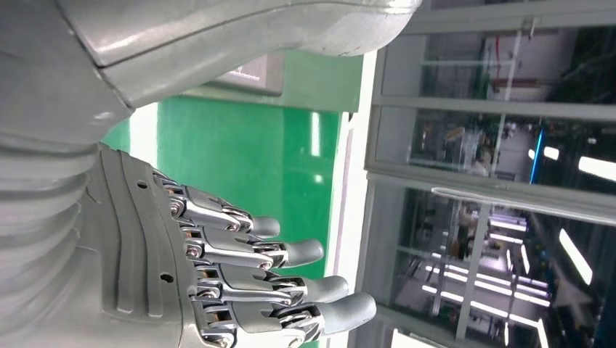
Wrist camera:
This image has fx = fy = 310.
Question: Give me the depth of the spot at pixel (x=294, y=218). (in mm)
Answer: 725 millimeters

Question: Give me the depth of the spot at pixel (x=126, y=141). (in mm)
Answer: 365 millimeters

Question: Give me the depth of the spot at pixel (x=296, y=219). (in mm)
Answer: 734 millimeters

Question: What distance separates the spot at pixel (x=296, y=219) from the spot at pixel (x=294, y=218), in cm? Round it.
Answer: 1 centimeter

